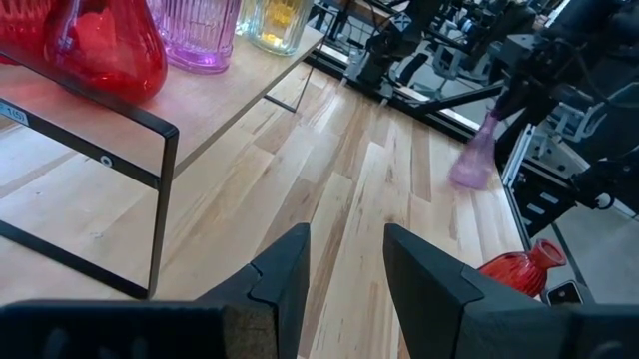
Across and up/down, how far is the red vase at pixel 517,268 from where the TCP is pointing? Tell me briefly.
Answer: Jog 0.230 m right and 0.179 m down.
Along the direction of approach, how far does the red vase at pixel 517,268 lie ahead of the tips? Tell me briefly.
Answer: I'd say 0.239 m.
